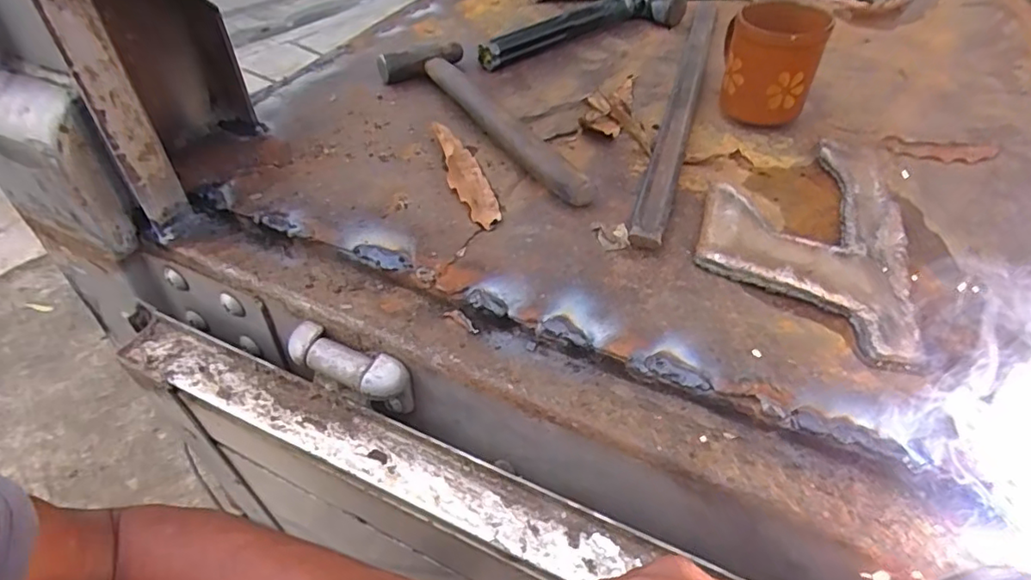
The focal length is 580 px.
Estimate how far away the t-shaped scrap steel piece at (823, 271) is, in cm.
41.4
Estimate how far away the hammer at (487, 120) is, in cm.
49.6
